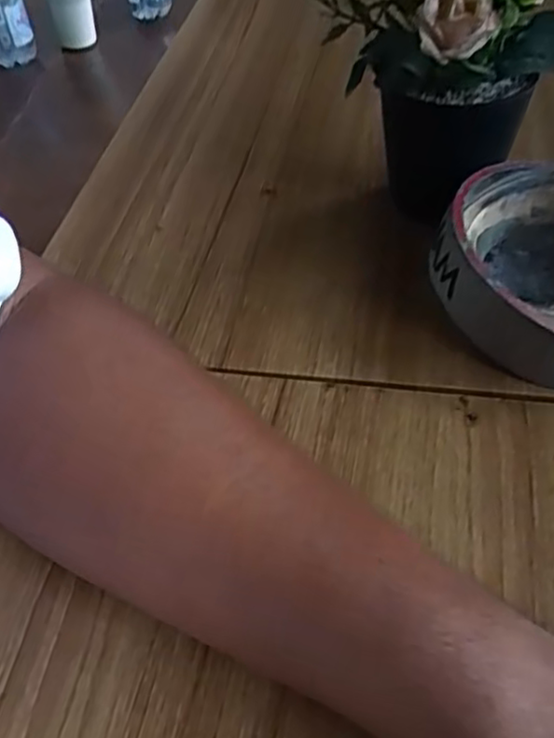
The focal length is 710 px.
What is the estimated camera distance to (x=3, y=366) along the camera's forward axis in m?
0.247

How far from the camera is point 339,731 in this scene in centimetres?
22.5

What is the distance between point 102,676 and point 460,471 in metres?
0.160

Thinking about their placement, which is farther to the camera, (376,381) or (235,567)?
(376,381)

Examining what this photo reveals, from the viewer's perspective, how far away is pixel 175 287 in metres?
0.389

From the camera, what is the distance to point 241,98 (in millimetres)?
707

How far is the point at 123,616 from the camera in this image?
25.3 cm

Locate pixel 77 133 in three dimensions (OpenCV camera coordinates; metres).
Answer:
(-0.403, -0.473, 1.433)

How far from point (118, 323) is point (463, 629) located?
0.510ft

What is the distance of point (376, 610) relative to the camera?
19.0 cm

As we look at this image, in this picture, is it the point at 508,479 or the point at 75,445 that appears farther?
the point at 508,479

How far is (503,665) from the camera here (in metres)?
0.181

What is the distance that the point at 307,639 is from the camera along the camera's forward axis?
19.5cm

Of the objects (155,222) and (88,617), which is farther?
(155,222)

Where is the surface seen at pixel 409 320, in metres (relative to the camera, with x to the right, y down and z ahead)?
(0.066, -0.024, 0.358)

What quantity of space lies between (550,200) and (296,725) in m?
0.297

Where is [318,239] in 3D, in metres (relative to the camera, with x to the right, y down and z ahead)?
(0.024, -0.075, 0.421)

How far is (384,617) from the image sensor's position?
18.8cm

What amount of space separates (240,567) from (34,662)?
9.9 cm

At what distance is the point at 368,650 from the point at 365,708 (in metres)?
0.022

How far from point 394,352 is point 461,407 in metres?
0.044

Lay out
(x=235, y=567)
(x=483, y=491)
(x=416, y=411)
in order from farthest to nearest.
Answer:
(x=416, y=411) → (x=483, y=491) → (x=235, y=567)

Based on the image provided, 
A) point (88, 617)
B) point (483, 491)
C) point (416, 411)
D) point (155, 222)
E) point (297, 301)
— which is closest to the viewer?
point (88, 617)
